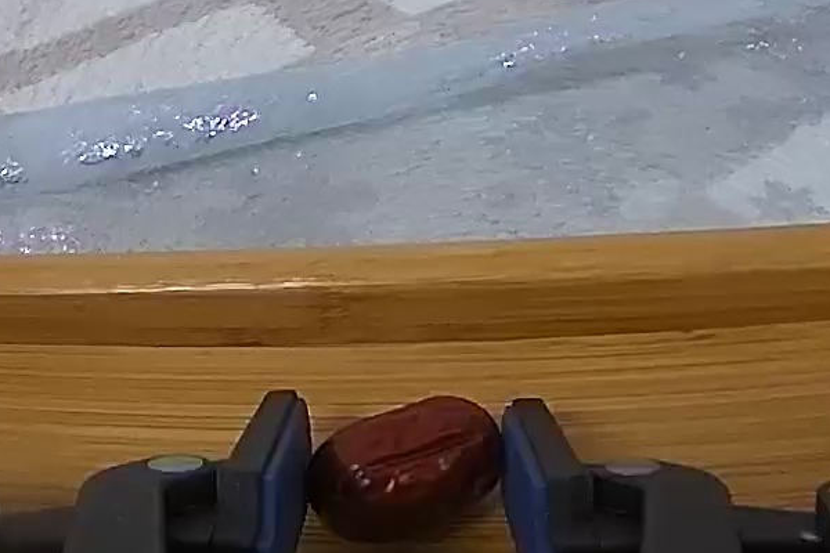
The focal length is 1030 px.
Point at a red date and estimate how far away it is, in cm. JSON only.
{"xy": [407, 466], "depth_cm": 13.3}
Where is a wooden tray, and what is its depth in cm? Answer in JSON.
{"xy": [335, 277], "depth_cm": 19.7}
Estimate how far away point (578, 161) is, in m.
0.262
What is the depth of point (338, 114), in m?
0.282
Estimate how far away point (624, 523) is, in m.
0.099
